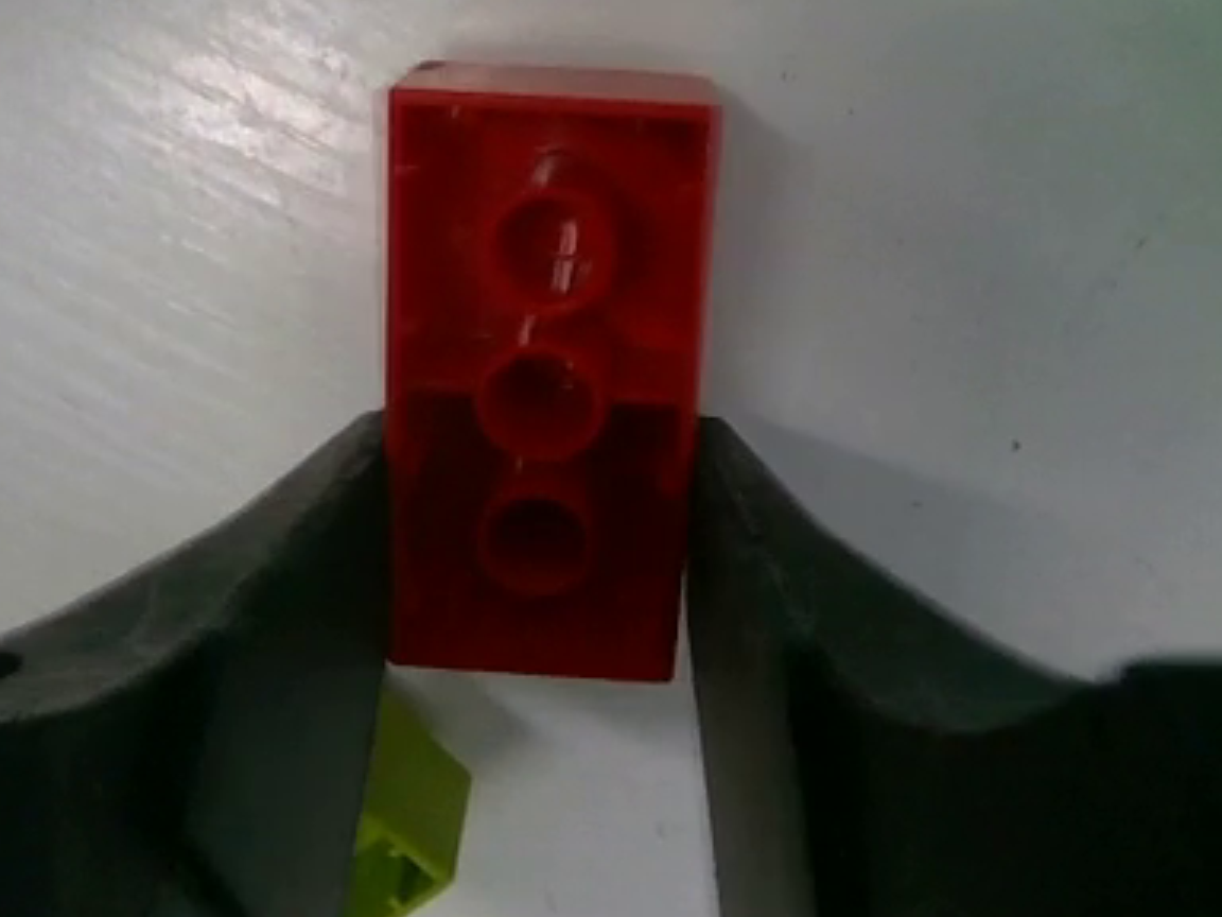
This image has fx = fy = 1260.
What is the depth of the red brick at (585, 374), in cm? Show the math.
Actual span ≈ 3.1 cm
Endpoints: (386, 362), (698, 381)
Span in the image = √((698 − 386)² + (381 − 362)²) = 313 px
Distance = focal length × actual span ÷ span in the image = 1260 × 3.1 ÷ 313 = 12.5 cm
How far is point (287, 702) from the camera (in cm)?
9.2
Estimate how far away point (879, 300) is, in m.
0.140
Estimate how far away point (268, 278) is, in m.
0.143
